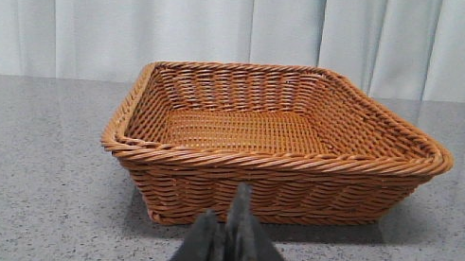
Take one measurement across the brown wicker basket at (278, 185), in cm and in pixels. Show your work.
Physical size ~ 24.0 cm
Edges: (101, 143), (438, 143)
Apparent size = 438 - 101 = 337 px
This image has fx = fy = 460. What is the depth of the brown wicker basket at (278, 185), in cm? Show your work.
Distance from the camera = focal length * physical size / apparent size = 460 * 24.0 / 337 = 32.8 cm
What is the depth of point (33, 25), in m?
0.742
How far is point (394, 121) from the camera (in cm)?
40.1
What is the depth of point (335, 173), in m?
0.294
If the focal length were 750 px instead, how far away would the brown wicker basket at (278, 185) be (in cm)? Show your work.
Distance from the camera = focal length * physical size / apparent size = 750 * 24.0 / 337 = 53.4 cm
